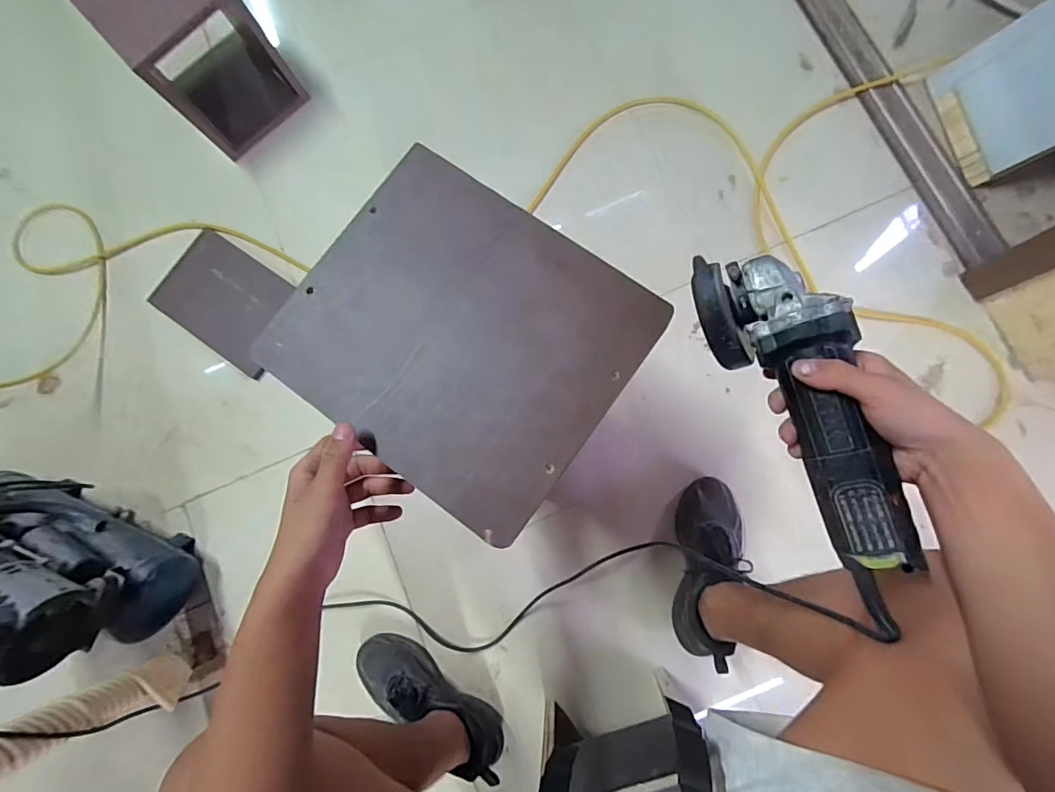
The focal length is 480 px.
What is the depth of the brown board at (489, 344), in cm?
43.2
